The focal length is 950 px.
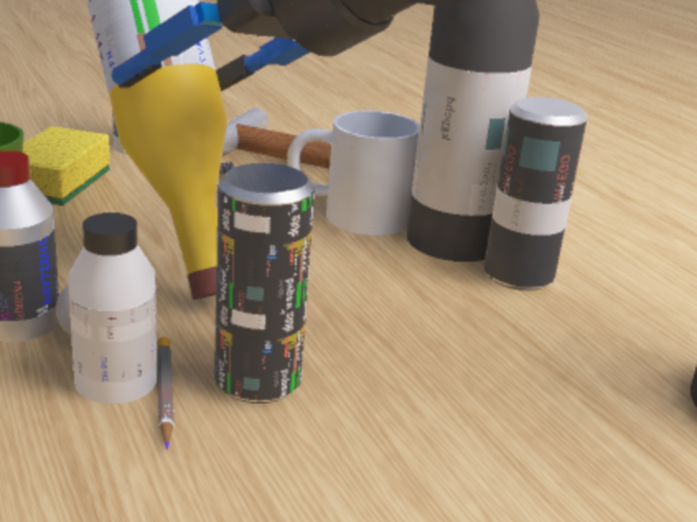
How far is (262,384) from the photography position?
1.800 feet

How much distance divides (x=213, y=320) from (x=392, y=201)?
0.672ft

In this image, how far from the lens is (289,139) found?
90.9cm

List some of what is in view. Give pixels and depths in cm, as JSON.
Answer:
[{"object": "mug", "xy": [366, 170], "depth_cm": 76.0}, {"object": "can", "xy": [262, 280], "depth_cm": 51.8}, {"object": "bottle", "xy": [112, 312], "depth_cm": 51.9}]

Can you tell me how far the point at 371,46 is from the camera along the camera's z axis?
1.352m

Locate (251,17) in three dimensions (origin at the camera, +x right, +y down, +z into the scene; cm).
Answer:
(-5.5, -13.9, 54.2)

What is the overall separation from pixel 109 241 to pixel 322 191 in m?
0.318

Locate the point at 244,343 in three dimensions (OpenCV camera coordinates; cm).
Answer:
(-5.9, 4.7, 53.7)

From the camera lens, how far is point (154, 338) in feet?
1.806

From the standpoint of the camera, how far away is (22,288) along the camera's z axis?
582mm

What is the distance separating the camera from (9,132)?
0.711m

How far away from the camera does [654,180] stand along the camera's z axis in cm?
94.9

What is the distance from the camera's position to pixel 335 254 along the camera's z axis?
29.40 inches

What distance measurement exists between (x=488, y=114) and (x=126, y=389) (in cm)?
33.1
